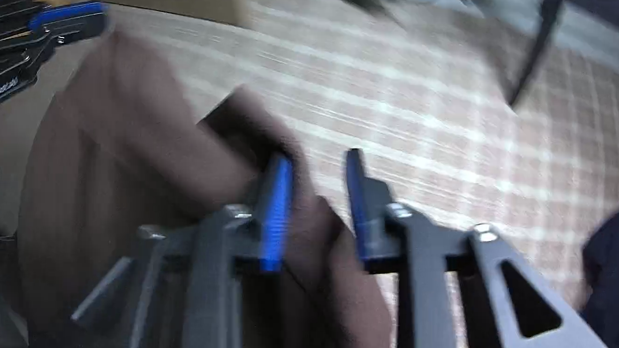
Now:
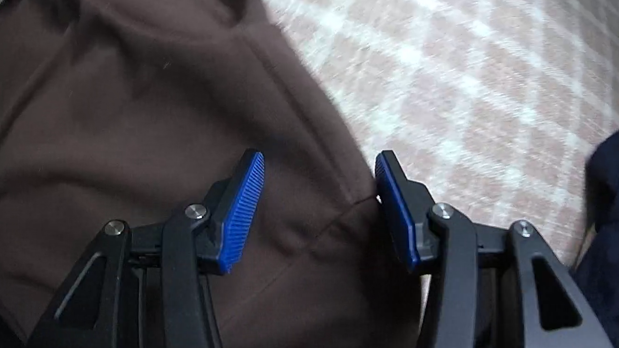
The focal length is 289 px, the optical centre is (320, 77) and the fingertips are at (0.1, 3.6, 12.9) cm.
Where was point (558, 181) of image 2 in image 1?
[561, 268]
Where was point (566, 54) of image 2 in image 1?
[567, 175]
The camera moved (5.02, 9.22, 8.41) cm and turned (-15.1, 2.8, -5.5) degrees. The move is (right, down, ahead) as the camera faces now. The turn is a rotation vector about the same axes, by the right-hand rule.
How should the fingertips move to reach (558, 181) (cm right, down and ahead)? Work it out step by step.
In image 1: (561, 268)
Lens distortion: too large to triangulate
Depth by eye ≈ 15.0 cm
Right of the camera ≈ 17.8 cm
Down from the camera ≈ 7.8 cm
Offset = (right, down, depth) − fingertips = (17.8, 7.8, 15.0) − (0.1, 3.6, 12.9) = (17.7, 4.2, 2.1) cm
Is that point where the fingertips would close? no
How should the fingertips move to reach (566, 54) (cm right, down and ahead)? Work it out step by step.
In image 1: (567, 175)
Lens distortion: too large to triangulate
Depth by eye ≈ 17.7 cm
Right of the camera ≈ 20.8 cm
Down from the camera ≈ -2.0 cm
Offset = (right, down, depth) − fingertips = (20.8, -2.0, 17.7) − (0.1, 3.6, 12.9) = (20.7, -5.6, 4.8) cm
Is that point where the fingertips would close? no
